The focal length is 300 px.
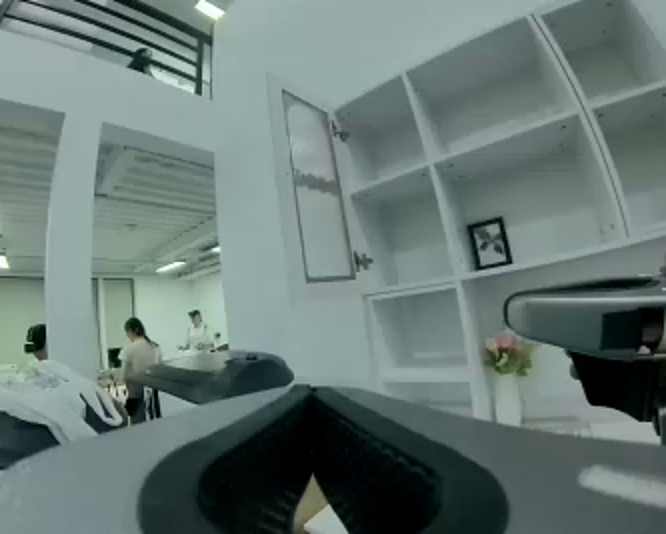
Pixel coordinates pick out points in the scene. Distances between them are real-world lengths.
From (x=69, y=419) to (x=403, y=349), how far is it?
98.9 cm

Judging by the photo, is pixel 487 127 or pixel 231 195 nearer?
pixel 487 127

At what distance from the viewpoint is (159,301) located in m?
5.333

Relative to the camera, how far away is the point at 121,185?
227.2 centimetres

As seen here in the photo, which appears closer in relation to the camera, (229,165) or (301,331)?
(301,331)

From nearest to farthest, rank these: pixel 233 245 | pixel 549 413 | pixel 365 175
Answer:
1. pixel 549 413
2. pixel 365 175
3. pixel 233 245

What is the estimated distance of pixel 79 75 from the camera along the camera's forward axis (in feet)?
3.670

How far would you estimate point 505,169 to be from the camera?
2.820 feet

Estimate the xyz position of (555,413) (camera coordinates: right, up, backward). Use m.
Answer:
(0.653, -0.434, -0.755)

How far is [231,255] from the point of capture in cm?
171.7

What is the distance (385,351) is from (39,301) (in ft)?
20.186

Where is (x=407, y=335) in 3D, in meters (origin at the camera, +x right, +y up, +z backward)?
(0.264, -0.243, -1.066)

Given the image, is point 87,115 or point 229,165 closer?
point 87,115

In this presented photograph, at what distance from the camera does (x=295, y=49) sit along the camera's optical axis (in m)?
1.393

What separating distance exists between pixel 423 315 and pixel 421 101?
0.710 m

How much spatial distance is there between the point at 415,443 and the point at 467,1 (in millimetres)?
1401

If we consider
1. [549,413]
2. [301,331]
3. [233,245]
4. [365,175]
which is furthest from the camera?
[233,245]

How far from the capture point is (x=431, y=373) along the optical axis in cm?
84.1

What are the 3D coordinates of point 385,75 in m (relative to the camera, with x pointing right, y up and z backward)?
(0.226, 0.780, -1.093)

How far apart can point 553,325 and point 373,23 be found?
58.27 inches

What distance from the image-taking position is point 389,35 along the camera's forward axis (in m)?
1.067

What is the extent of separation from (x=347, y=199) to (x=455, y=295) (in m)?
0.474

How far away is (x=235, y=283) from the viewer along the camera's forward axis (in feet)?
5.546
